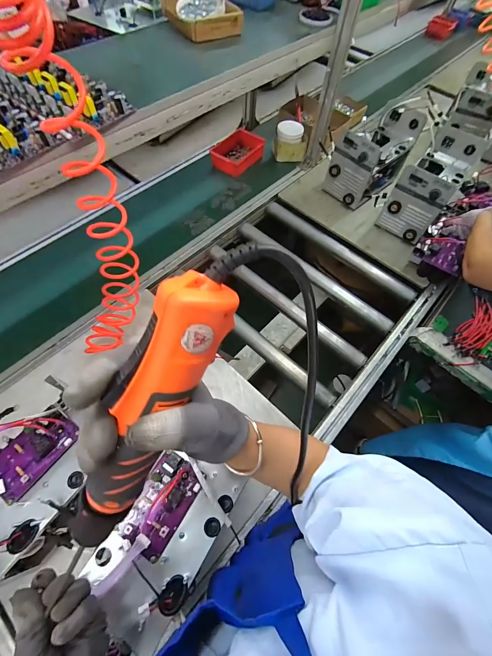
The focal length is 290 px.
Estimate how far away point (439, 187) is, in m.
0.865
